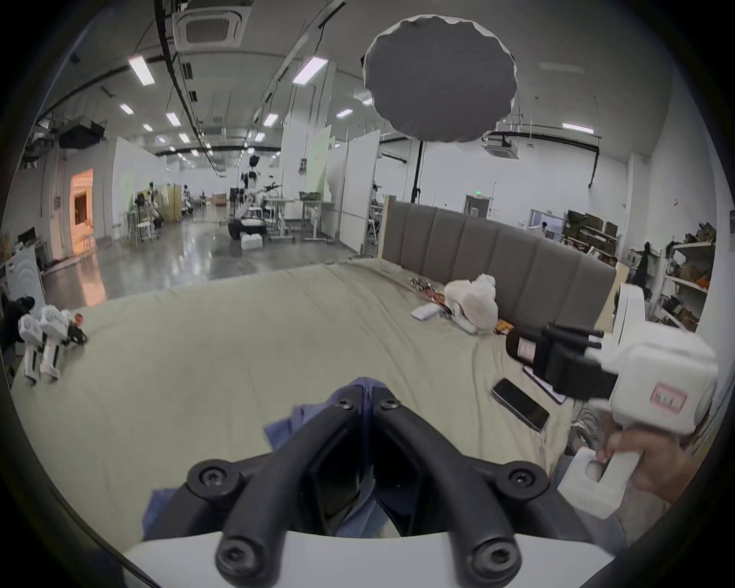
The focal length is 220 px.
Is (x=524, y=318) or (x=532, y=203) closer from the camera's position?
(x=524, y=318)

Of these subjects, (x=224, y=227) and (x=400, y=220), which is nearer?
(x=400, y=220)

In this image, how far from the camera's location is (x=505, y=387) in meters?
0.42

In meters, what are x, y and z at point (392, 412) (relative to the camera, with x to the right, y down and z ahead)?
(0.010, 0.048, 0.080)

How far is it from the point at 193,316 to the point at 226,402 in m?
0.37

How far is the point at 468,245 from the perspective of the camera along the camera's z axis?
836mm

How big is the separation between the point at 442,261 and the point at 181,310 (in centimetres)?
105.3

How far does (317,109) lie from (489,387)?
6.75 meters

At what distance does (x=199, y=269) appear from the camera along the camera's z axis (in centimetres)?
213.1

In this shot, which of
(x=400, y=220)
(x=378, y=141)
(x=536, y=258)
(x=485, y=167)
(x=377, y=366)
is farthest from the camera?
(x=485, y=167)

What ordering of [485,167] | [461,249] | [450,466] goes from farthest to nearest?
[485,167] → [461,249] → [450,466]

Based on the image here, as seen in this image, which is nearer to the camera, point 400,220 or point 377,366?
point 377,366

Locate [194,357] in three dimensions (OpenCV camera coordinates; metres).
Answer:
(-0.401, 0.146, 0.384)

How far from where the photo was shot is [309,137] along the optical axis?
4.63 m

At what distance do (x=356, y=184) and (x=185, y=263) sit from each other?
2.68 metres

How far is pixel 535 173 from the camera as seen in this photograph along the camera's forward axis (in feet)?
14.31

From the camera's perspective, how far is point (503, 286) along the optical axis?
2.431 feet

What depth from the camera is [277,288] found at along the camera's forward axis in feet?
2.54

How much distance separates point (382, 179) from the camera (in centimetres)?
819.0

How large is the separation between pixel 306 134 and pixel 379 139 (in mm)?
3681

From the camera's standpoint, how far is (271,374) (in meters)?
0.40

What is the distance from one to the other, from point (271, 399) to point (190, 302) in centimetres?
52.3

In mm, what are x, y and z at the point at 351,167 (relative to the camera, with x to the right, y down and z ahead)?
(-259, -1945, 2973)
